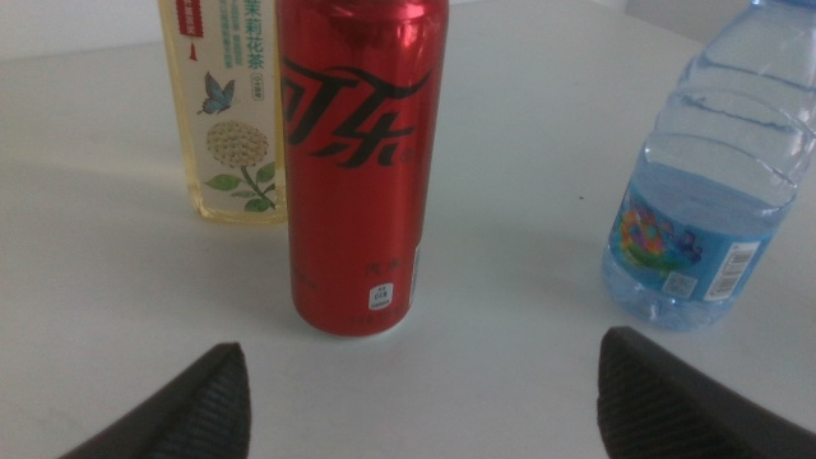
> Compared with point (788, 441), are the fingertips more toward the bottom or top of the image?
The fingertips are closer to the top edge than point (788, 441).
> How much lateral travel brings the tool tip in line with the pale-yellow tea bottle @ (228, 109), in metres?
Should be 0.086 m to the left.
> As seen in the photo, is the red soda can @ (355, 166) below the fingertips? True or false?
False.
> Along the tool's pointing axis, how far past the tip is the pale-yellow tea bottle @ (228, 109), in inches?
Estimated 6.6 in.
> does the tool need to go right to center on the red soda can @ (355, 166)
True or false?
false
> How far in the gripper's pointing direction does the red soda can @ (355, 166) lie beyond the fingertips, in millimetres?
About 90 mm, forward only.
